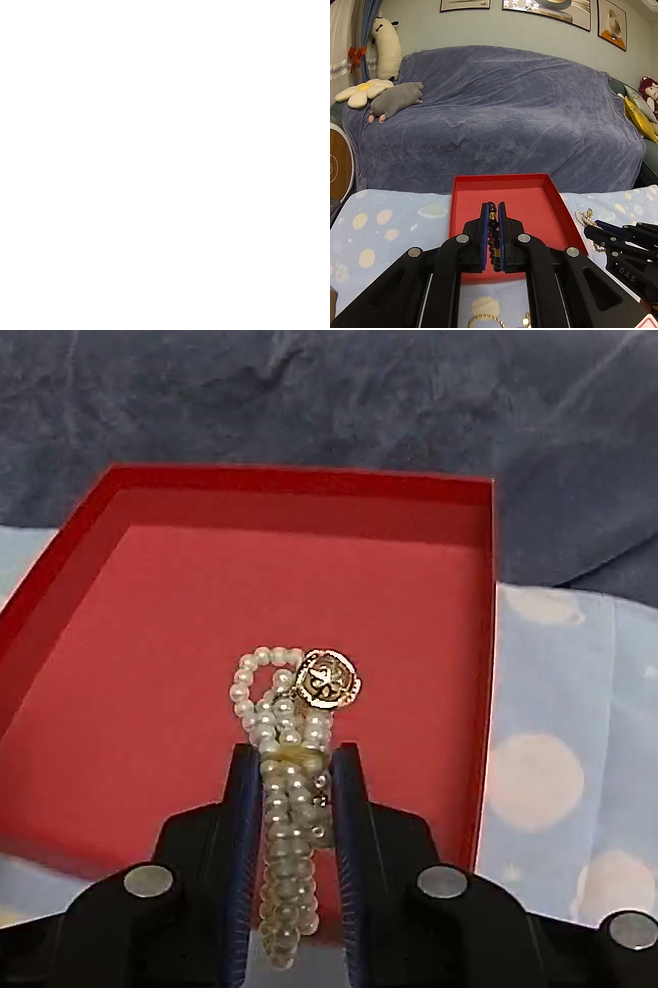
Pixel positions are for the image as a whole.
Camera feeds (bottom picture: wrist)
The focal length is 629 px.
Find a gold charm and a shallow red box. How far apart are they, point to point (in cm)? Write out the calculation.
Gold charm: at (330, 679), depth ≈ 13.3 cm
Shallow red box: at (132, 671), depth ≈ 32.6 cm
Offset across the image ≈ 9.7 cm
Depth offset = 32.6 − 13.3 = 19.3 cm
Distance = √(offset across the image² + depth offset²) = √(9.7² + 19.3²) = 21.6 cm
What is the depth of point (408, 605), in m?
0.34
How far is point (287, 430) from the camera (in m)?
0.80
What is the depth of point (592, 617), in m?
0.31
